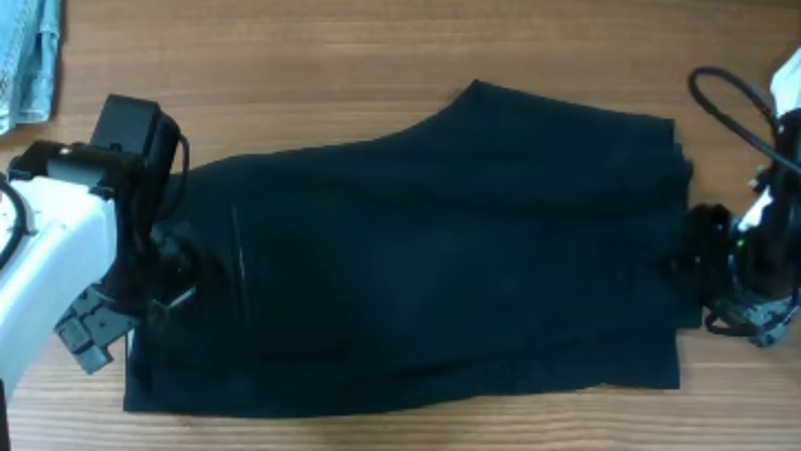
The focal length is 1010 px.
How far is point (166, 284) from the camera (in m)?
0.789
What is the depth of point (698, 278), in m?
0.788
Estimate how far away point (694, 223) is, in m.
0.815
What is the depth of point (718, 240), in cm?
79.4
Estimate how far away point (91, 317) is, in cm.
78.1
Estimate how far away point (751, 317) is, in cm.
78.7
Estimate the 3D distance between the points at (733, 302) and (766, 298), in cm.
4.1
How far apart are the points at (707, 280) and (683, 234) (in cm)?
4.7
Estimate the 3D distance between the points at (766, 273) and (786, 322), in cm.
9.6
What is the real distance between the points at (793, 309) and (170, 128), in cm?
50.2
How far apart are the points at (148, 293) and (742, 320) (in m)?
0.464
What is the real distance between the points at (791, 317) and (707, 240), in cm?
8.9
